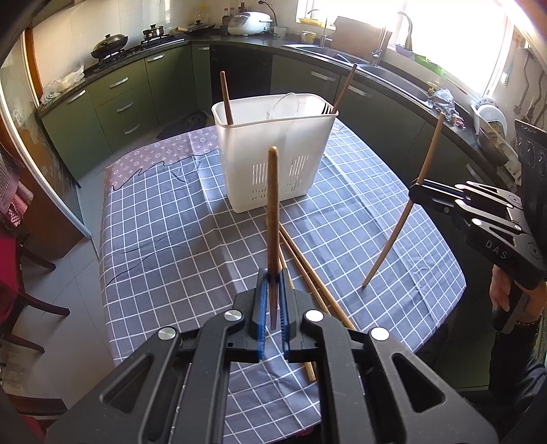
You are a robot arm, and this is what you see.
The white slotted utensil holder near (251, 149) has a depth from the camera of 22.2 cm.
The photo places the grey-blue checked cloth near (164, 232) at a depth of 29.4 cm.
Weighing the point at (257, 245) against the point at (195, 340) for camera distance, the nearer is the point at (195, 340).
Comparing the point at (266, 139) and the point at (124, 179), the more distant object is the point at (124, 179).
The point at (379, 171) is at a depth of 41.2 cm.
